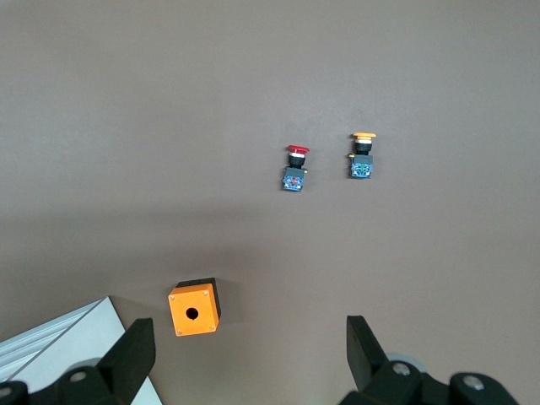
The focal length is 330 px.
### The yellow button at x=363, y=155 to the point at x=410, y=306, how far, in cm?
30.8

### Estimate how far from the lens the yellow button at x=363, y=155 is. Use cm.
56.6

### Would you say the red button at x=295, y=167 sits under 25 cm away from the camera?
no

